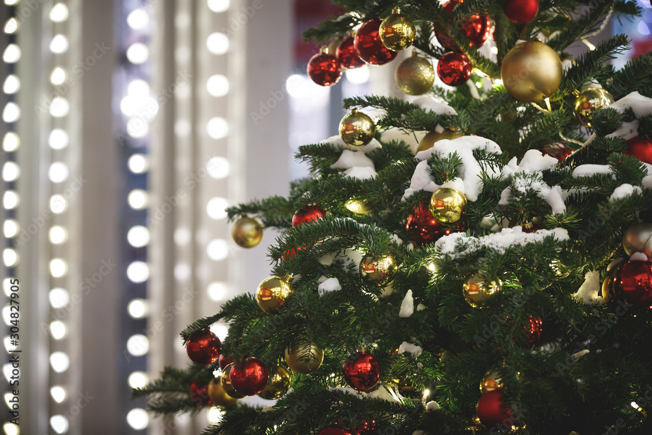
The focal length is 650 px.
Please compute the straight-line distance between the red glass bauble at [428, 225] and the gold christmas ball at [531, 72]. Use millimeters. Use a full sentence.
The straight-line distance between the red glass bauble at [428, 225] and the gold christmas ball at [531, 72] is 308 millimeters.
Would you mind estimating how wide the gold christmas ball at [531, 72] is? Use millimeters. Use a full sentence.
The breadth of the gold christmas ball at [531, 72] is about 100 millimeters.
The length of the red glass bauble at [428, 225] is what? Use millimeters. Use a full sentence.
Judging from the image, the red glass bauble at [428, 225] is about 95 millimeters long.
The red glass bauble at [428, 225] is how far from the camera? Use millimeters. Use a full sentence.
The camera is separated from the red glass bauble at [428, 225] by 1040 millimeters.
